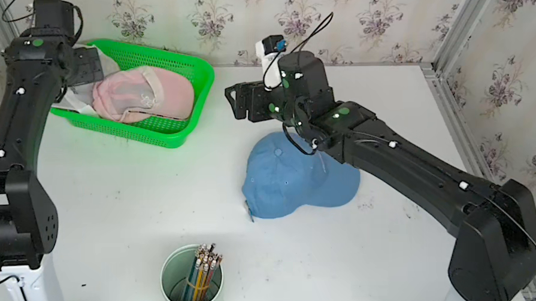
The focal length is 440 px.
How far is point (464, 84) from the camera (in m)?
1.19
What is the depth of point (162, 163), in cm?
101.8
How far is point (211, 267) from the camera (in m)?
0.70
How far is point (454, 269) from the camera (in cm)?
49.4
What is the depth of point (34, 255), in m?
0.53
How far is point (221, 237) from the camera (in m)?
0.92
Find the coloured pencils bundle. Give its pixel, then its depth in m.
(208, 259), 0.699 m
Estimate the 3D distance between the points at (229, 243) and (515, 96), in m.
0.74
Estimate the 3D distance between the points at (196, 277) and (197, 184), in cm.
29.7
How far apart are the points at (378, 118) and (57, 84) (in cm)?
45.6
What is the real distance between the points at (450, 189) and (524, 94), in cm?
65.5
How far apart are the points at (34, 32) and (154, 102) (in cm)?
47.4
